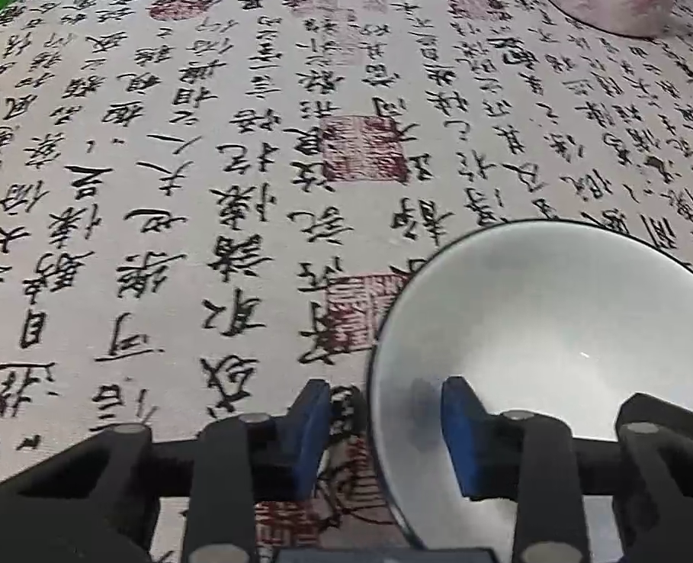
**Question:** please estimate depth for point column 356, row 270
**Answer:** Roughly 8.8 in

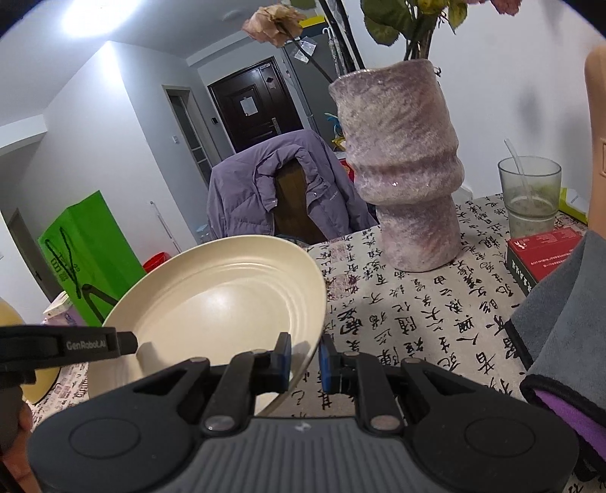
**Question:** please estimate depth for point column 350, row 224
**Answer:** Roughly 41.9 in

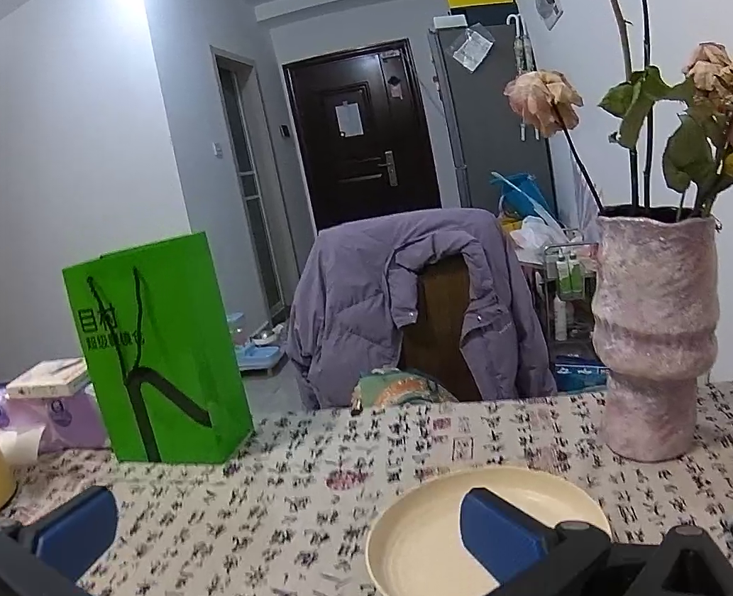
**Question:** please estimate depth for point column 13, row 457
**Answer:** Roughly 24.9 in

